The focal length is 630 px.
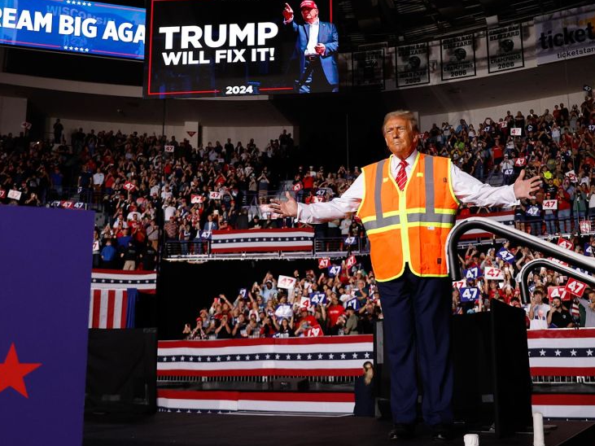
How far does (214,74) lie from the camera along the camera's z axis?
17.4 m

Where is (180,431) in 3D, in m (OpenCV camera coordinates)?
(-0.99, 1.75, 5.26)

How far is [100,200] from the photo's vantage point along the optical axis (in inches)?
802

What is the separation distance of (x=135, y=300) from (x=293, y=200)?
1196 cm

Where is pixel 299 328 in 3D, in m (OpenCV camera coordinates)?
(0.04, 2.00, 11.94)

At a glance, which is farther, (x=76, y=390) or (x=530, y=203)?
(x=530, y=203)

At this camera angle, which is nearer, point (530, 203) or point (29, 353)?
point (29, 353)

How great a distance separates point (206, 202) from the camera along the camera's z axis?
19.4 m

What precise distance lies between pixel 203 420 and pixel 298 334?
17.6 feet

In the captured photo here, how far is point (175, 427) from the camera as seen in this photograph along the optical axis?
5732mm

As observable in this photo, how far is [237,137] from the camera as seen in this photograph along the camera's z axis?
88.0 feet

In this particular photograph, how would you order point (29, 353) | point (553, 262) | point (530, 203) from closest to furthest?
point (29, 353) → point (553, 262) → point (530, 203)

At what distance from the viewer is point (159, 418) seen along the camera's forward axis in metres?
7.20

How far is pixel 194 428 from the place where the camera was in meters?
5.48

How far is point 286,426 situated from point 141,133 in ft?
75.3

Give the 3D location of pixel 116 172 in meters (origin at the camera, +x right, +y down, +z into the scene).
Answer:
(-6.03, -1.69, 21.04)

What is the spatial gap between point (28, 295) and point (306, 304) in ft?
38.4

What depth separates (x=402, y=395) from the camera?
154 inches

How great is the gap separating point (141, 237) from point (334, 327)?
677cm

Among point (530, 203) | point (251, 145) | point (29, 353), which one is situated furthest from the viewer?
point (251, 145)

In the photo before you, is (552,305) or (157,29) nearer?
(552,305)

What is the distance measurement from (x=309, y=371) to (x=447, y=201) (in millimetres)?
6246

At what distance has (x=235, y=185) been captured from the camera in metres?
21.1
